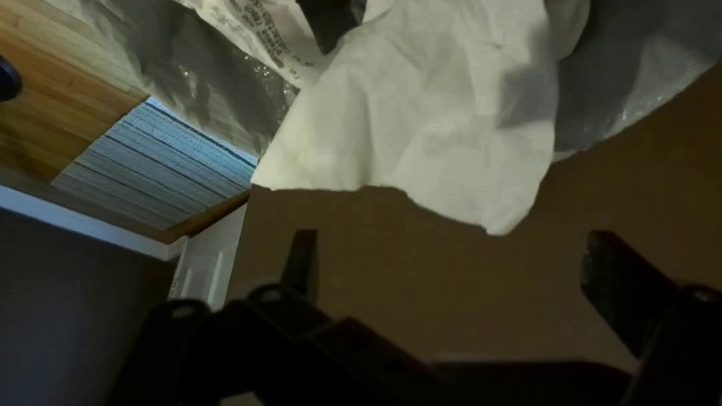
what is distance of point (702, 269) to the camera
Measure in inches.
14.8 in

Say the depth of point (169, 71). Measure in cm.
25.5 cm

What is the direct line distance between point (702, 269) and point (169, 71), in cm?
39.5 cm

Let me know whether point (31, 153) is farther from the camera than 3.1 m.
No

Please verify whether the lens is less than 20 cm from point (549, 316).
No

